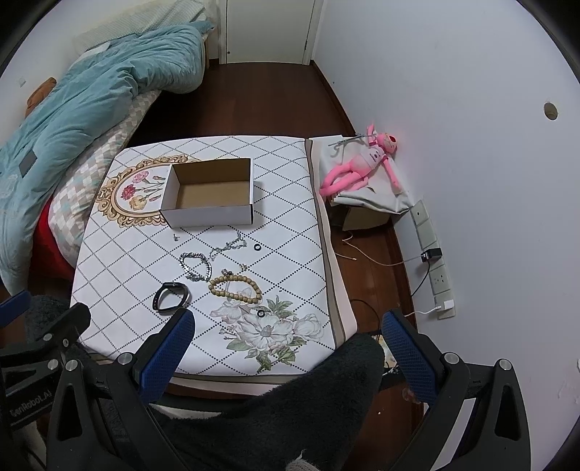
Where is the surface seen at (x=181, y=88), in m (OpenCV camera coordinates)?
(-0.575, -0.848, 0.882)

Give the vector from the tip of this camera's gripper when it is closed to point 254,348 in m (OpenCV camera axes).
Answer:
(-0.058, 0.136, 0.221)

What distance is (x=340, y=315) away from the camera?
1.334 ft

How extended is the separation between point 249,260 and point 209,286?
89 mm

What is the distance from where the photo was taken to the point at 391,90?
731 mm

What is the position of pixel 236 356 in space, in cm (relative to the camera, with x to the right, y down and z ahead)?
(-8.6, 18.5, 34.0)

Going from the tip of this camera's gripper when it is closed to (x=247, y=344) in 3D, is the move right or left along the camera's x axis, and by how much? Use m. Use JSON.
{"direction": "left", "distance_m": 0.071}

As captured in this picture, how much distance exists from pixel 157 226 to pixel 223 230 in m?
0.149

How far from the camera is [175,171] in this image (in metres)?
0.420

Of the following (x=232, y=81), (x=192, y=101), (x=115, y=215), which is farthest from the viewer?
(x=232, y=81)

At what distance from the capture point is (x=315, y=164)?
1.887 ft

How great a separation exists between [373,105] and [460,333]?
42.04 inches

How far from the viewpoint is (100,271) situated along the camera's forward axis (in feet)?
1.171

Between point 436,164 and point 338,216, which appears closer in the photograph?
point 436,164

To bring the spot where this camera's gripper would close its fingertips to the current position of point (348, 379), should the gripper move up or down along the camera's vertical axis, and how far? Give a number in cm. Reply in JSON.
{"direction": "down", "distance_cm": 17.7}

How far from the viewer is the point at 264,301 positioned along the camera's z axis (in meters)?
0.386

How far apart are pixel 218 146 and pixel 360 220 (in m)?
0.589

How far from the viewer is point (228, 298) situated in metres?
0.380

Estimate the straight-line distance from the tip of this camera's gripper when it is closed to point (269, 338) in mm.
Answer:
262

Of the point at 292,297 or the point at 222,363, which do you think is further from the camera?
the point at 292,297

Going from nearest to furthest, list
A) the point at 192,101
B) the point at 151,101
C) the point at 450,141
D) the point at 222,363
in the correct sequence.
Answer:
the point at 222,363 → the point at 450,141 → the point at 151,101 → the point at 192,101

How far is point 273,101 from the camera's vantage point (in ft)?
4.390

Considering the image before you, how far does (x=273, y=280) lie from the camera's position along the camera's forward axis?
404mm

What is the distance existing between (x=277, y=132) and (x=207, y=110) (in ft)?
1.791

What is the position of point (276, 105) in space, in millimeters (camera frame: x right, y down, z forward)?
(-78, -969, 1322)

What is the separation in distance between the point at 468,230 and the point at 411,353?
2.122 ft
